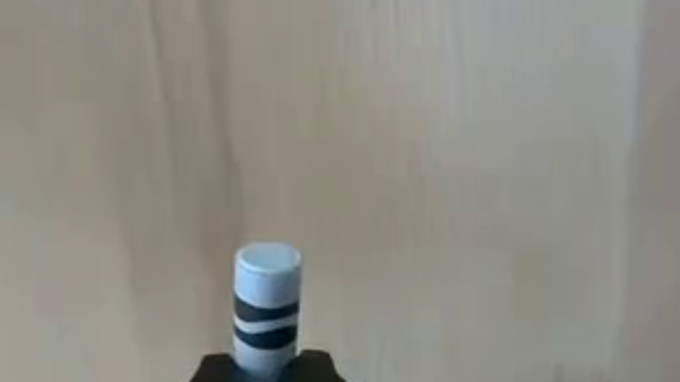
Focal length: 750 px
**Between the white crayon at (270, 293) and the spot at pixel (416, 367), what's the distance (mm)? Format: JSON**
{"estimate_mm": 55}

**Who's closer to the camera, the white crayon at (270, 293) or the spot at pixel (416, 367)? Format: JSON**
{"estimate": "white crayon at (270, 293)"}

**What's the range from the camera to the spot at pixel (243, 100) (mm)? Format: JSON**
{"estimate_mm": 128}

**The spot at pixel (81, 362) — depth (mm)? Format: JSON**
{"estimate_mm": 136}

**Is the gap between the camera and the spot at pixel (600, 355) smaller than 68 mm? Format: JSON**
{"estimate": false}

